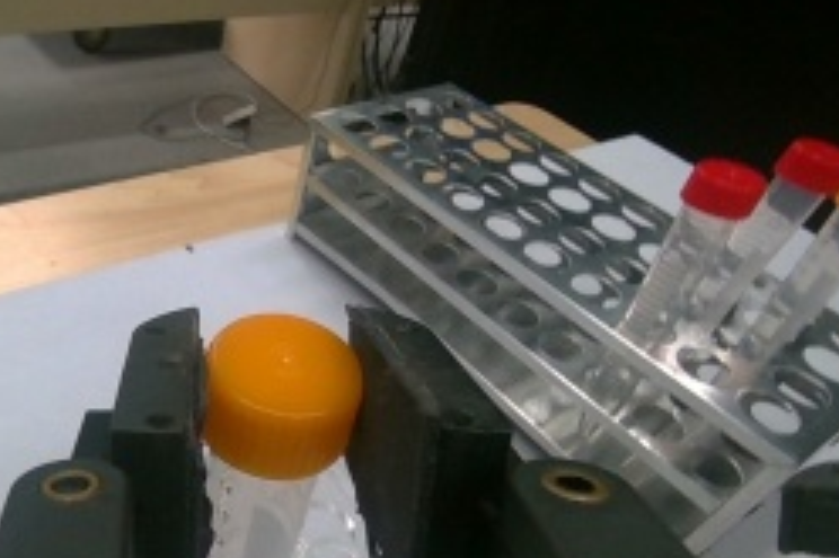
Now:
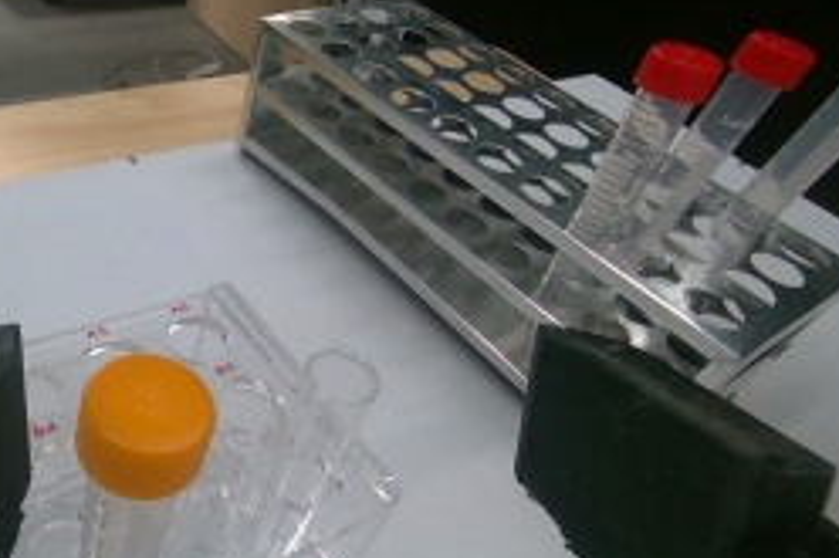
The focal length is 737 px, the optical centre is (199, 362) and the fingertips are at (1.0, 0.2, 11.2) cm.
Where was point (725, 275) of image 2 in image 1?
[777, 373]
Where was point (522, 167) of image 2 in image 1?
[569, 261]
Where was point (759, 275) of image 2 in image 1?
[812, 372]
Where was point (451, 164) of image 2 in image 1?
[498, 259]
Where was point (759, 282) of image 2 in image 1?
[813, 379]
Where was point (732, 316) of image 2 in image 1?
[787, 417]
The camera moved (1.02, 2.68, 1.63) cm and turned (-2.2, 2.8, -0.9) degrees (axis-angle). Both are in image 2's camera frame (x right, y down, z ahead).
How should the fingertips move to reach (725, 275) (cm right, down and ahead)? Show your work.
Match in image 1: (777, 373)
Lens distortion: small
Without the rotation = (777, 373) rotated by (2.2, -2.8, 0.9) degrees = (721, 353)
Parallax in y = 353 − 275 = 78 px
Pixels from centre = 353 − 362 = -9 px
Depth = (focal length × move down − pixels from centre × move ahead) ÷ parallax = (737 × 2.68 − (-9) × 1.63) ÷ 78 = (1975.16 − (-14.67)) ÷ 78 = 1989.83 ÷ 78 = 25.5 cm
Right of the camera ≈ 18.4 cm
Down from the camera ≈ -3.0 cm
Offset = (right, down, depth) − fingertips = (18.4, -3.0, 25.5) − (1.0, 0.2, 11.2) = (17.4, -3.2, 14.3) cm
Between the fingers? no
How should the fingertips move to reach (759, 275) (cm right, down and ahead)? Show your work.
Match in image 1: (812, 372)
Lens distortion: small
Without the rotation = (812, 372) rotated by (2.2, -2.8, 0.9) degrees = (753, 353)
Parallax in y = 353 − 275 = 78 px
Pixels from centre = 353 − 362 = -9 px
Depth = (focal length × move down − pixels from centre × move ahead) ÷ parallax = (737 × 2.68 − (-9) × 1.63) ÷ 78 = (1975.16 − (-14.67)) ÷ 78 = 1989.83 ÷ 78 = 25.5 cm
Right of the camera ≈ 19.6 cm
Down from the camera ≈ -3.0 cm
Offset = (right, down, depth) − fingertips = (19.6, -3.0, 25.5) − (1.0, 0.2, 11.2) = (18.6, -3.2, 14.3) cm
Between the fingers? no
